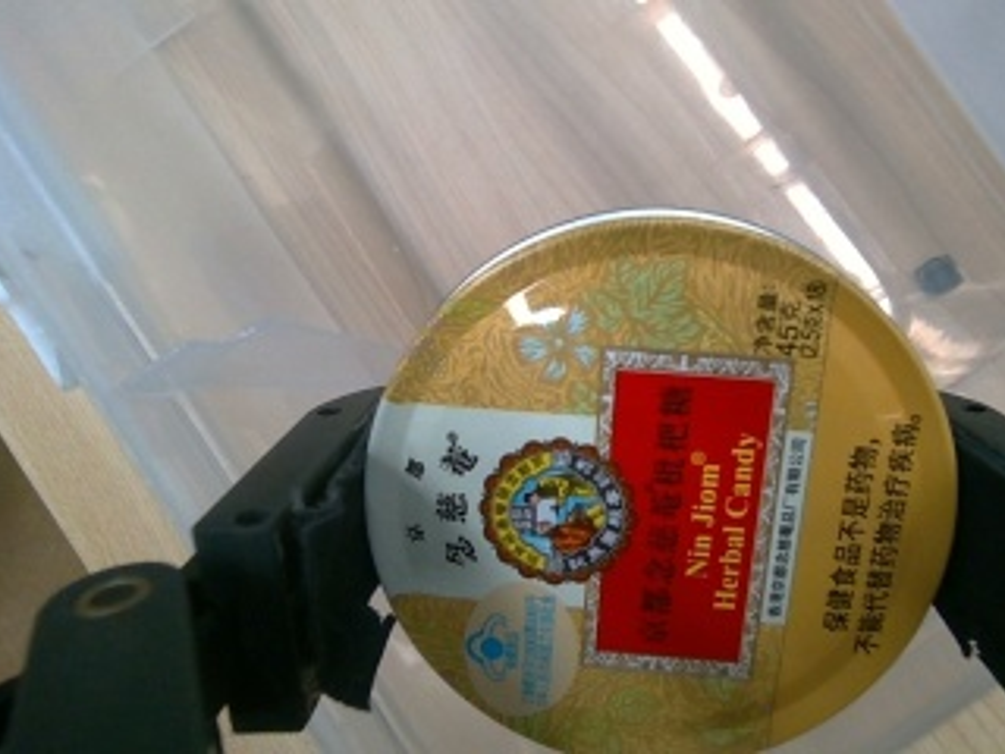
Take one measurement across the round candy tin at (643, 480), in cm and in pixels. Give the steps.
True size ≈ 5.9 cm
Edges: (369, 480), (953, 480)
Size in the image = 953 - 369 = 584 px
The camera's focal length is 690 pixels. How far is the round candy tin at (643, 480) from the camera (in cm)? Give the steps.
Distance = focal length * true size / size in the image = 690 * 5.9 / 584 = 7.0 cm
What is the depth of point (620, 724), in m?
0.073
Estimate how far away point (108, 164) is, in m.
0.200
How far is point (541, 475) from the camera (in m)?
0.069
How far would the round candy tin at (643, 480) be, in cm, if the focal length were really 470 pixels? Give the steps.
Distance = focal length * true size / size in the image = 470 * 5.9 / 584 = 4.7 cm
